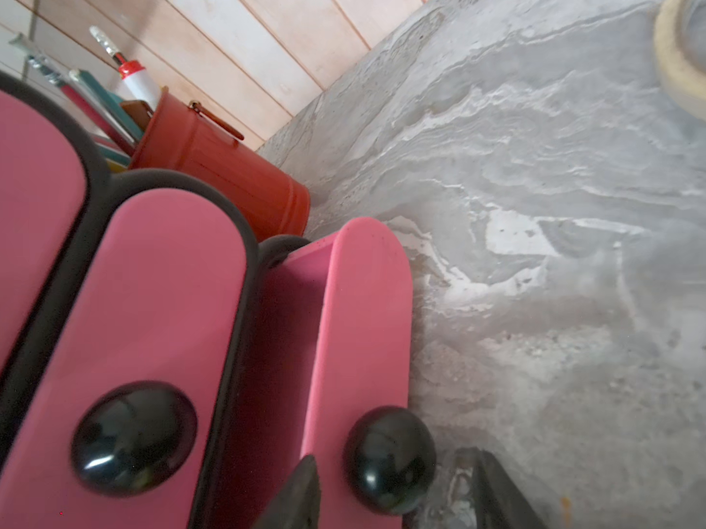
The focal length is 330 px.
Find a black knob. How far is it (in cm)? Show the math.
Pixel: (388, 469)
Edge pixels: (344, 451), (434, 469)
Apparent span = sqrt((434 - 344)^2 + (469 - 451)^2) = 92 px
Actual span: about 3.0 cm
Distance from the camera = focal length * actual span / apparent span = 330 * 3.0 / 92 = 10.8 cm
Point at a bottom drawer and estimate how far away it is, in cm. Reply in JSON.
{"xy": [360, 328], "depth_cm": 13.0}
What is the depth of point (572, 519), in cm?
10.1
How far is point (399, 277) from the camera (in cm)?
15.7
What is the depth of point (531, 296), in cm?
13.2
